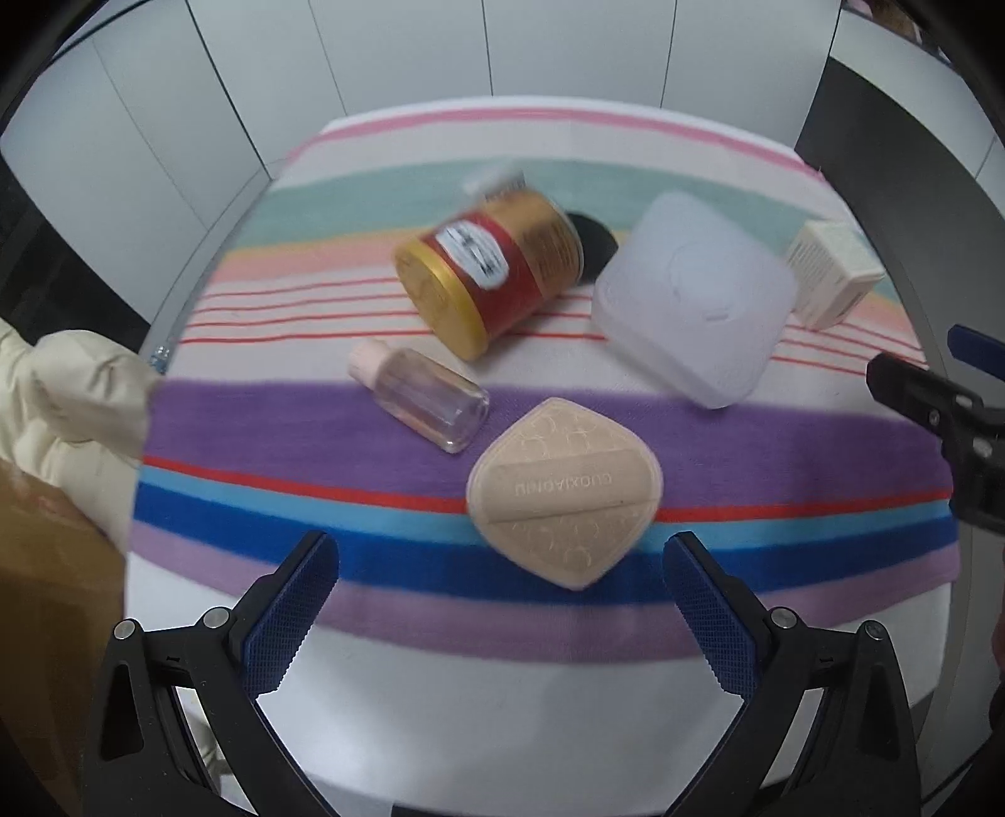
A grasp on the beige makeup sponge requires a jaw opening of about 6.3 cm.
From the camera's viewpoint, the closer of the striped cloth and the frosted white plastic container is the frosted white plastic container.
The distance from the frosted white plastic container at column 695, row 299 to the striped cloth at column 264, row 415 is 20.5 cm.
